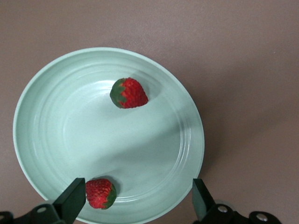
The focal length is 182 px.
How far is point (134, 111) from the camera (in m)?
0.198
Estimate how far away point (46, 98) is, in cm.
19.1
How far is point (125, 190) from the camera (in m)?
0.220
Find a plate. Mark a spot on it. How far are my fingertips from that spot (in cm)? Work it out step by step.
Where the fingertips would meet: at (139, 182), depth ≈ 16.4 cm
Plate: at (51, 84), depth ≈ 18.5 cm
Forward = object depth − fingertip depth = 18.5 − 16.4 = 2.1 cm
Right of the fingertips ≈ -9.2 cm
Down from the fingertips ≈ -9.2 cm
Total distance = √(forward² + right² + down²) = √(2.1² + (-9.2)² + (-9.2)²) = 13.2 cm
